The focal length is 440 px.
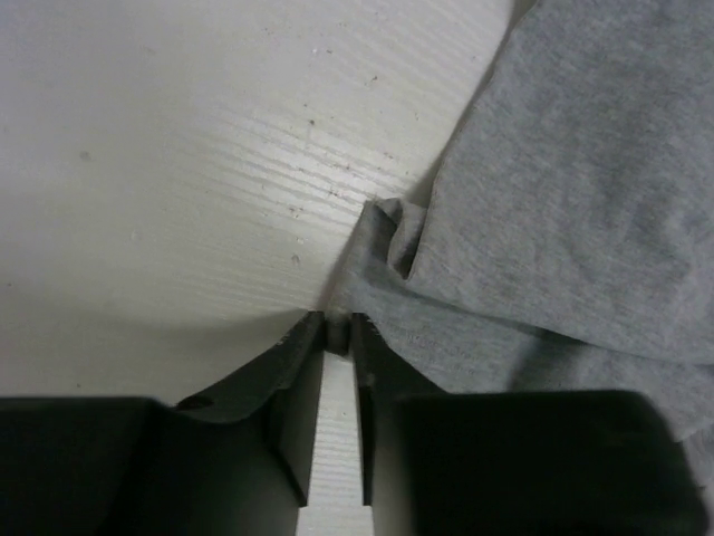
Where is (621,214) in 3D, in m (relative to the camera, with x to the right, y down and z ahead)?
(0.114, -0.025, 0.179)

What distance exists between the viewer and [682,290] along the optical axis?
0.19 metres

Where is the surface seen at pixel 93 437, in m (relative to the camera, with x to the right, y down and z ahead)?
(-0.019, 0.012, 0.032)

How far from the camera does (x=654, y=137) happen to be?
17.3 centimetres

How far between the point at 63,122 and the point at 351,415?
0.436 feet

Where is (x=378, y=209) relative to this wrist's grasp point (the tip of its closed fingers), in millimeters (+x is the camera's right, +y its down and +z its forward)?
(15, -40, 6)

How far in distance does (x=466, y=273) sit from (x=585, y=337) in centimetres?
6.3

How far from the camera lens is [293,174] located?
0.470ft

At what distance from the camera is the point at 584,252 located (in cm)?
17.7

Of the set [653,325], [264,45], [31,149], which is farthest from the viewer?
[653,325]

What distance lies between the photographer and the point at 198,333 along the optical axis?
137 millimetres

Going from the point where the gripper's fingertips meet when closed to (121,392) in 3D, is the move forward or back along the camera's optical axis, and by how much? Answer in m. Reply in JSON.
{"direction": "back", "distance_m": 0.019}

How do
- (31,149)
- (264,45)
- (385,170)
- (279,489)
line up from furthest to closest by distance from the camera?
(385,170) → (264,45) → (31,149) → (279,489)

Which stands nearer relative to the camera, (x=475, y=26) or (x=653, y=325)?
(x=475, y=26)

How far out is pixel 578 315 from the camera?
0.576 ft

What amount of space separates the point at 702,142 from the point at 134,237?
21.7 centimetres

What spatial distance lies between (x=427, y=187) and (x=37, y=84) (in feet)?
0.41

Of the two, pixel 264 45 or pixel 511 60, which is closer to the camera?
pixel 264 45

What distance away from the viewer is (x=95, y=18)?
4.53 inches

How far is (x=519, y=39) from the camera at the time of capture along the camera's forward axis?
172 mm

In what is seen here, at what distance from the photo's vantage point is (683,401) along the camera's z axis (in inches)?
8.17

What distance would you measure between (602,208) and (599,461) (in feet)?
0.58

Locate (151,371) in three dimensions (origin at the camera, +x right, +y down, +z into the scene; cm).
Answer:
(-6.1, 3.0, 13.3)

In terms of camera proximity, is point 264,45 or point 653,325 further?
point 653,325

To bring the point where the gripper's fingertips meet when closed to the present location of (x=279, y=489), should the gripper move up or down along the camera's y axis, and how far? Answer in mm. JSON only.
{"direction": "down", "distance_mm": 19}

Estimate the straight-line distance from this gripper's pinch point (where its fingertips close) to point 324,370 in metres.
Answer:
0.02

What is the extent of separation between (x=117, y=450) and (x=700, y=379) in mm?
263
